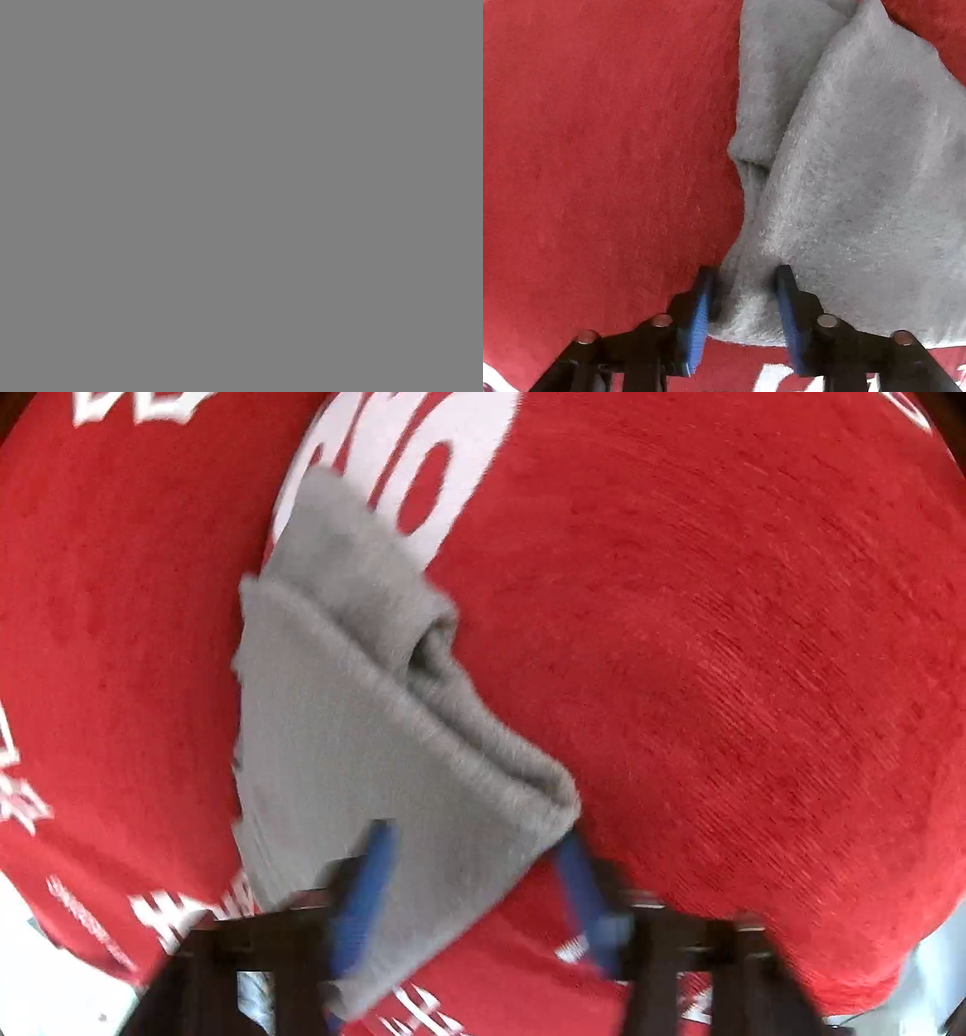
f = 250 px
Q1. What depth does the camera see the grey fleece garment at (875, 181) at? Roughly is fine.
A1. Around 13 cm.

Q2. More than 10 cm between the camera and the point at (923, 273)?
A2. Yes.

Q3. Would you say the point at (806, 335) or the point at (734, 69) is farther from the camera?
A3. The point at (734, 69).

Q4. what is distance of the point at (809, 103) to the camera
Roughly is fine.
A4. Around 13 cm.

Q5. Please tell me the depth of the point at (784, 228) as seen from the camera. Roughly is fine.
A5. Around 13 cm.

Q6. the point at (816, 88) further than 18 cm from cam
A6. No.

